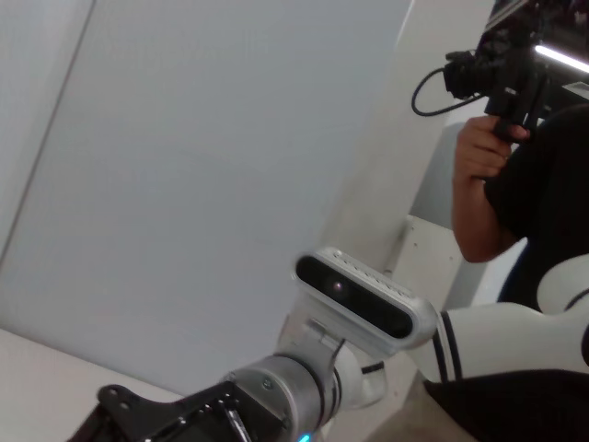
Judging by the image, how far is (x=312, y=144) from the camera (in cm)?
69.3

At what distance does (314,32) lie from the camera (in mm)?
683

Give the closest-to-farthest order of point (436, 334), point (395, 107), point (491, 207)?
point (436, 334), point (491, 207), point (395, 107)

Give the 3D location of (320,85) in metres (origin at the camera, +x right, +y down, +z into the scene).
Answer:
(0.039, -0.170, 0.688)

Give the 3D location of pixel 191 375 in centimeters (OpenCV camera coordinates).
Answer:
(-12.3, 19.3, 71.6)

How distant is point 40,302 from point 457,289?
1.10 metres

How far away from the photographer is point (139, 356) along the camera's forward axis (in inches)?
28.29

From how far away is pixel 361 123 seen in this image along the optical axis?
692mm

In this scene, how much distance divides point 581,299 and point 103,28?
59.2cm

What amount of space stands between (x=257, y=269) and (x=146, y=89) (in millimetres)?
259

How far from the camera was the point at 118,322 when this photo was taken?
2.348 ft

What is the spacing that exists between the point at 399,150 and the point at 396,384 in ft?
2.05

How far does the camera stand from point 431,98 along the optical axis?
4.795 ft

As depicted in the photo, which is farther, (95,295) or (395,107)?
(395,107)

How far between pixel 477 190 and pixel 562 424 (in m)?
0.32

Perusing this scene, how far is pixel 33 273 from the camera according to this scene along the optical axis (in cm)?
70.7

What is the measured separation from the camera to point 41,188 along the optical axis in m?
0.70

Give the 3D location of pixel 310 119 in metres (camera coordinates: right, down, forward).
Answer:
(0.027, -0.129, 0.691)

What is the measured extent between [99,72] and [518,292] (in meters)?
0.62

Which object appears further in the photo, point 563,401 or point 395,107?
point 395,107

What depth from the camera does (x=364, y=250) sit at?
4.956ft

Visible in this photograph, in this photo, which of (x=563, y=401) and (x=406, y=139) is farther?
(x=406, y=139)

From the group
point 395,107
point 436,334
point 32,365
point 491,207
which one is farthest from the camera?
point 395,107
